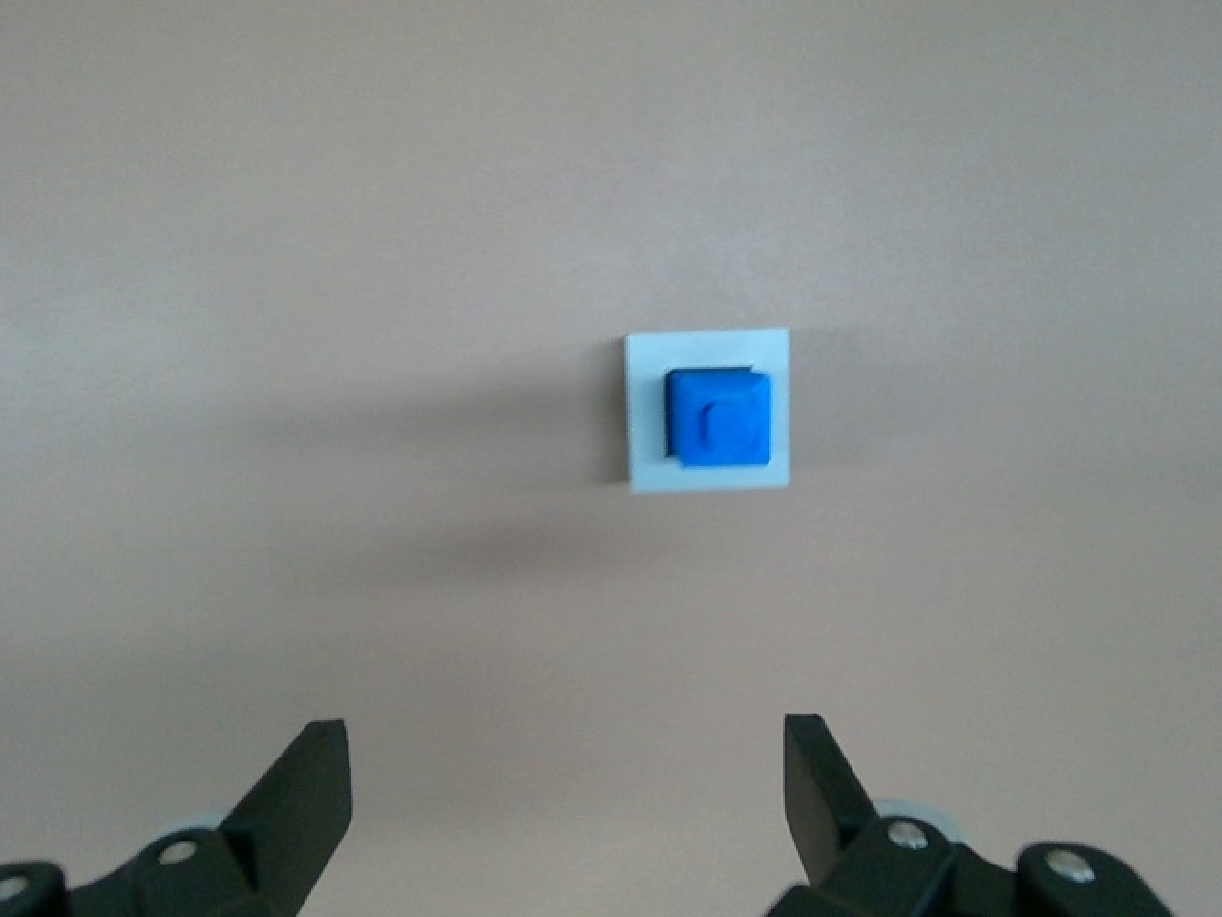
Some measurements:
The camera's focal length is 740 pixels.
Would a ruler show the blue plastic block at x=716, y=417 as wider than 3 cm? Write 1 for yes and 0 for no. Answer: 1
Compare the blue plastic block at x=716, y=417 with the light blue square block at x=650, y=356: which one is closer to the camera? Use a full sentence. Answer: Of the blue plastic block at x=716, y=417 and the light blue square block at x=650, y=356, the one in front from the camera's view is the blue plastic block.
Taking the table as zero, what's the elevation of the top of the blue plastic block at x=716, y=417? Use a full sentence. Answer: The top of the blue plastic block at x=716, y=417 is 14.2 cm above the table.
